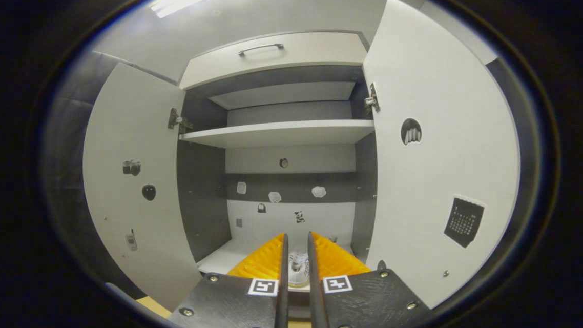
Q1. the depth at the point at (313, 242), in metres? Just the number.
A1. 0.122

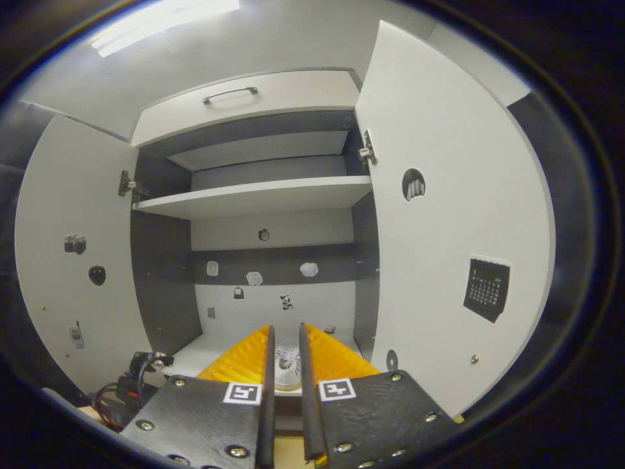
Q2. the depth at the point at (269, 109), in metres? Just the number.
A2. 0.316

